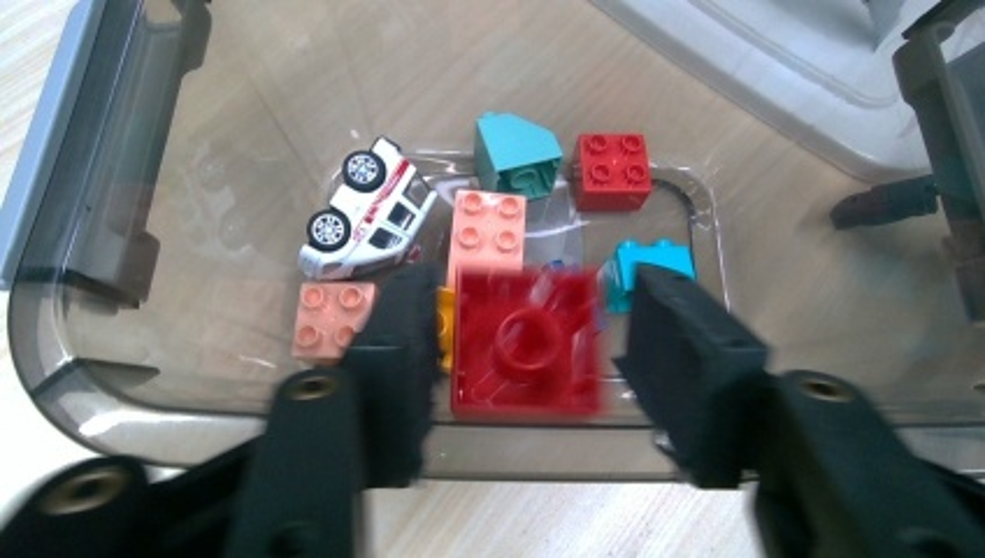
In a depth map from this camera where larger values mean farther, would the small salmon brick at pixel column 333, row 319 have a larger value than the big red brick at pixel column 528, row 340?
Yes
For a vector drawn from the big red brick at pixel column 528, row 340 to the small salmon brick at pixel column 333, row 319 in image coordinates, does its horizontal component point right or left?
Left
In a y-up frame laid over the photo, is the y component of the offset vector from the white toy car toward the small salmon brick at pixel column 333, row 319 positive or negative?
Negative
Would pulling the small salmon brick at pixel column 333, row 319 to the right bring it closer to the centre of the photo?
Yes
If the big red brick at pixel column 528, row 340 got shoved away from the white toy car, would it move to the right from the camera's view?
Yes
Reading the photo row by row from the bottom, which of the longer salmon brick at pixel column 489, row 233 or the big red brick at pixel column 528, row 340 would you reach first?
The big red brick
